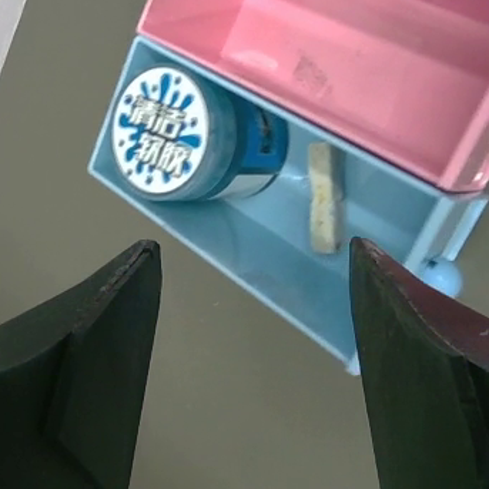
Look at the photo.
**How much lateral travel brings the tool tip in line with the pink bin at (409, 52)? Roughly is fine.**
right 0.08 metres

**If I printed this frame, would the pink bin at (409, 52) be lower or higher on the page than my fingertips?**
higher

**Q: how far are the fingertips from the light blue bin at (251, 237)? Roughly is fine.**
approx. 0.14 metres

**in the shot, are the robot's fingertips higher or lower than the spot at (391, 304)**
higher

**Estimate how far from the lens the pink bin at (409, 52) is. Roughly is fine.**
approx. 0.27 metres

